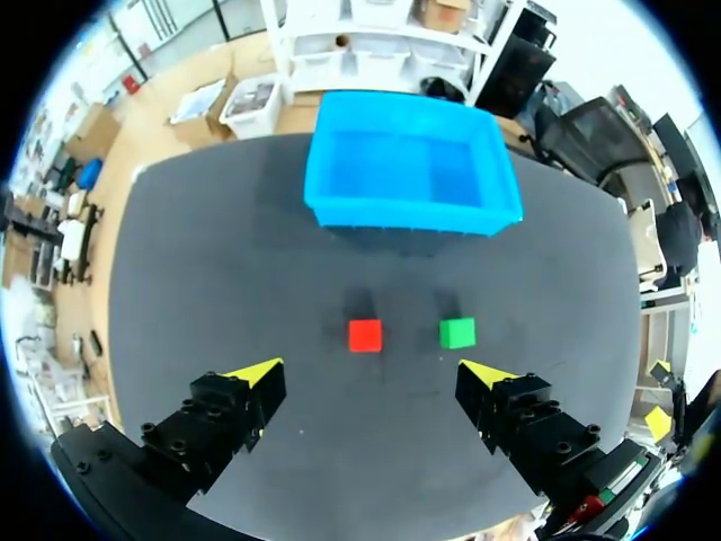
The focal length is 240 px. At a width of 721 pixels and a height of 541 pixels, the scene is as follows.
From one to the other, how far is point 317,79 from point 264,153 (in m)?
1.174

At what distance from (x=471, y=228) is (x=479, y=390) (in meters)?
0.227

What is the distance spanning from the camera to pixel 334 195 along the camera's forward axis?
0.279 metres

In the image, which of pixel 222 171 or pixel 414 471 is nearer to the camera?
pixel 414 471

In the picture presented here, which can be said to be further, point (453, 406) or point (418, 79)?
point (418, 79)

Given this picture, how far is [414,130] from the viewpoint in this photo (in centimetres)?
28.8

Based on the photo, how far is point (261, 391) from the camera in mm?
81

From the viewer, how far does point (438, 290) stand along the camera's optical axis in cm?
26.8

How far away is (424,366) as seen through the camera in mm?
252

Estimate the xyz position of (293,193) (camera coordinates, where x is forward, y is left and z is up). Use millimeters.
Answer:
(278, 98, 105)

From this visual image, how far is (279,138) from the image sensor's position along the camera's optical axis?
293mm

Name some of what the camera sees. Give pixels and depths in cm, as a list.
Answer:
- red cube [365,335]: 22.5 cm
- blue box [412,211]: 22.6 cm

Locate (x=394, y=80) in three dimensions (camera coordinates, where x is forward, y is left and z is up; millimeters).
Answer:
(1010, -136, 1108)

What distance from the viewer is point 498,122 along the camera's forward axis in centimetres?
121.2

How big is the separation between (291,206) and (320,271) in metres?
0.091

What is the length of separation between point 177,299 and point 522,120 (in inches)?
76.85

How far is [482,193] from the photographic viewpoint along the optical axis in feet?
0.946

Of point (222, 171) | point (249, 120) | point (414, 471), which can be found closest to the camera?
point (414, 471)
